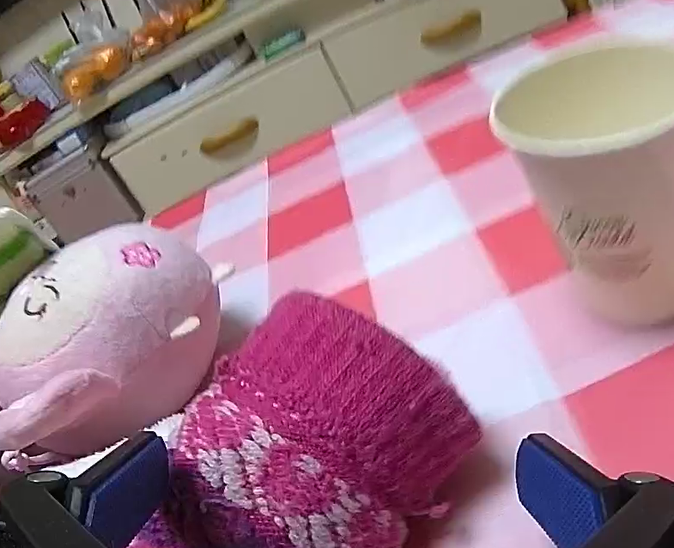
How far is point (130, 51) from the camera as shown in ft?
4.458

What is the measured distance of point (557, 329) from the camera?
30.0 cm

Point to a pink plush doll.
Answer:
(106, 338)

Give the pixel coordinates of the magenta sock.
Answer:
[312, 459]

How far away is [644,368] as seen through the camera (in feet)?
0.851

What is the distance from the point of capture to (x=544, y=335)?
0.987 ft

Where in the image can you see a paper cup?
[617,184]

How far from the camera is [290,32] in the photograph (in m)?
1.319

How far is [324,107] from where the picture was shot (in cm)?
137.5

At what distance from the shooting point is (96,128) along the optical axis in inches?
54.92
